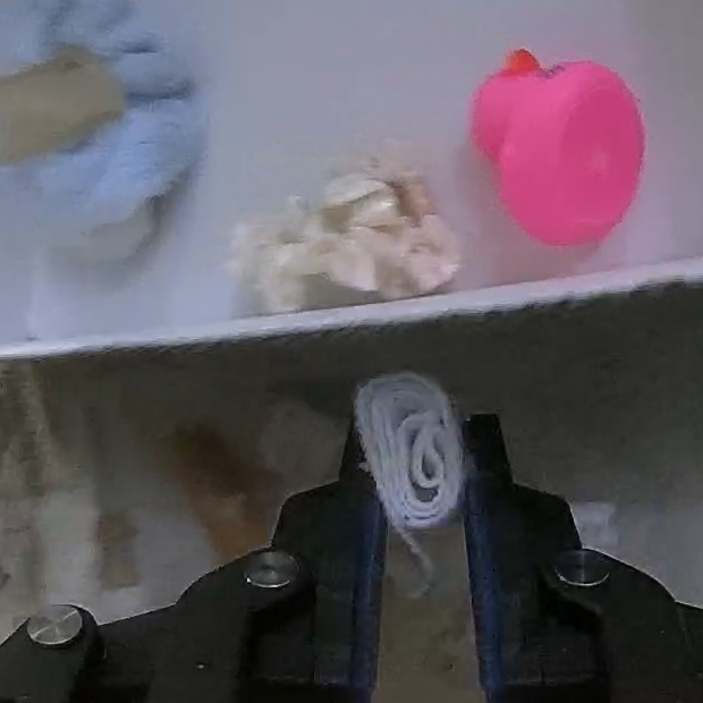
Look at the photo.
What would you say the width of the pink rubber duck located at (561, 150) is?
Approximately 0.046 meters
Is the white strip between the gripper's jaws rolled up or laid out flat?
It is rolled up into a coil.
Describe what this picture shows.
A black gripper holds a coiled white strip beside a white surface with a bright pink toy, a crumpled cream item and a pale blue fluffy item with a tan band on it.
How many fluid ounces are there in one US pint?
16 fluid ounces
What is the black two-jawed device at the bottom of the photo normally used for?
Gripping and picking up objects
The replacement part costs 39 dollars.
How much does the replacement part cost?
The replacement part costs 39 dollars.
